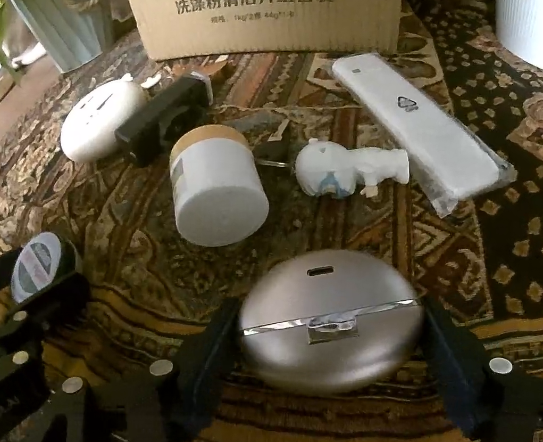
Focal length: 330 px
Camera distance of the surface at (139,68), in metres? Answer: 0.291
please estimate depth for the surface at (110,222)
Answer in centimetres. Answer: 17.0
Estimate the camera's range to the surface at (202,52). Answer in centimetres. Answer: 26.3
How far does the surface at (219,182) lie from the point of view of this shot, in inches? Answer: 4.8
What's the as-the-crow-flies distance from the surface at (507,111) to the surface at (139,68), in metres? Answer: 0.329
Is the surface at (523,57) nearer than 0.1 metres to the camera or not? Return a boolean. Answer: false
